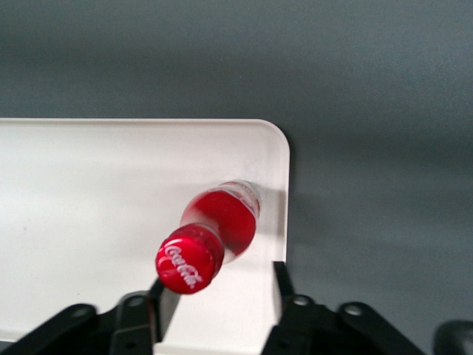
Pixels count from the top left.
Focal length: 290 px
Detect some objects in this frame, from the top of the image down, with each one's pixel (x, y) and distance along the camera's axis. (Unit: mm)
white plastic tray: [87, 207], 323 mm
red Coca-Cola bottle: [219, 223], 174 mm

